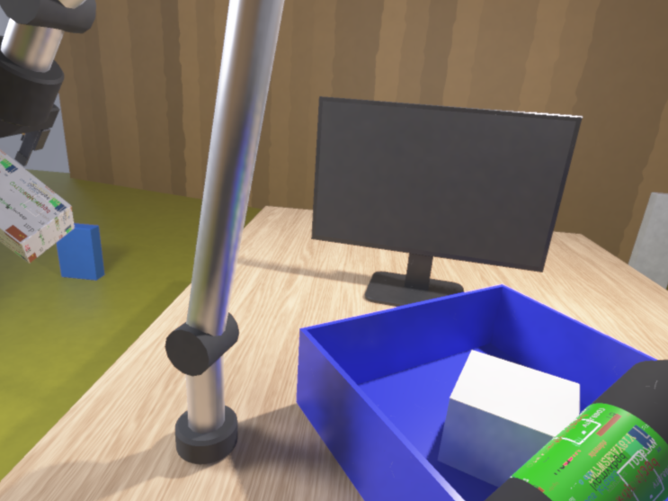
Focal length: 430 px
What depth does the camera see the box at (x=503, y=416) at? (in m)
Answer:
0.476
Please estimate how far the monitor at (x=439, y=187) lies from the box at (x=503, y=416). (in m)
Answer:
0.536
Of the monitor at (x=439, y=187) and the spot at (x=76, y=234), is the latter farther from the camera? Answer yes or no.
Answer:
Yes.
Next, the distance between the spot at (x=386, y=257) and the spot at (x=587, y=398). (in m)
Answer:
0.642
